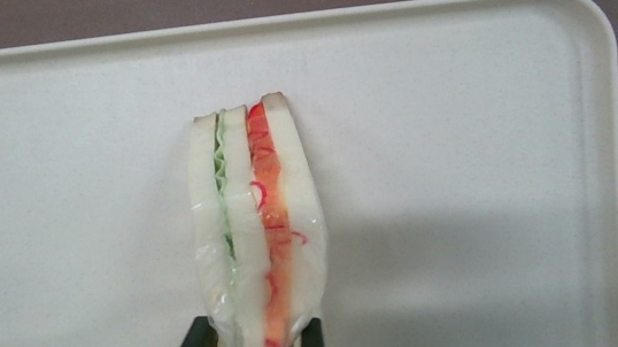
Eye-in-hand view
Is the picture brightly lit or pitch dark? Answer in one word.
Bright
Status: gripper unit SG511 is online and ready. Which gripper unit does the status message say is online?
SG511
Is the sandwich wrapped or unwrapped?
Wrapped in clear plastic
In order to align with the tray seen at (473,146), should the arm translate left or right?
Right.
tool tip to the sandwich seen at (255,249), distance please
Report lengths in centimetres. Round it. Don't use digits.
Three centimetres.
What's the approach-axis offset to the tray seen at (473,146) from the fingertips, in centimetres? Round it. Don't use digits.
Seven centimetres.
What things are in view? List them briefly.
A sandwich, a tray, dark gripper tips, a brown surface
